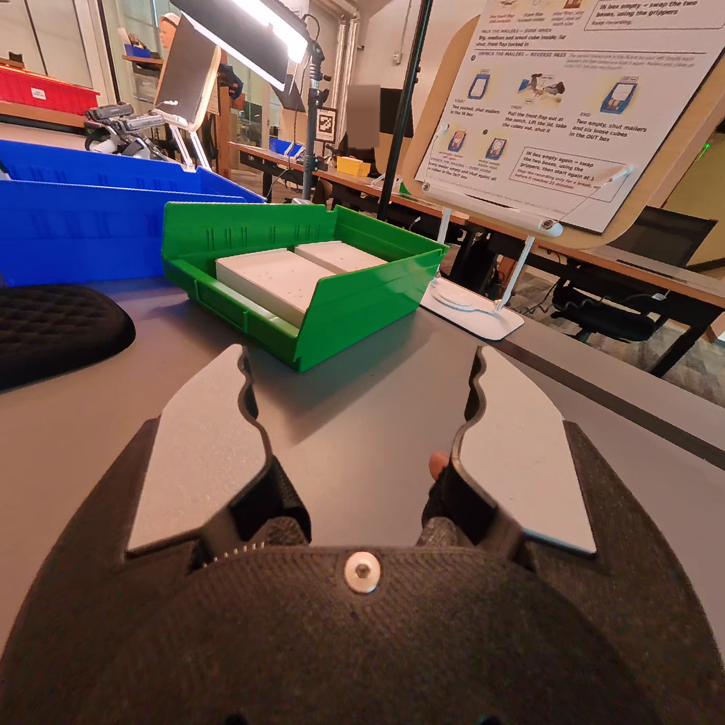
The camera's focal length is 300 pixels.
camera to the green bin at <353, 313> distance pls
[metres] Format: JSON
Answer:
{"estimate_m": 0.31}
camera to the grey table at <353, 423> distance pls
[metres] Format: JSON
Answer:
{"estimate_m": 0.26}
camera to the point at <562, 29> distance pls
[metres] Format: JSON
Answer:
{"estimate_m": 0.37}
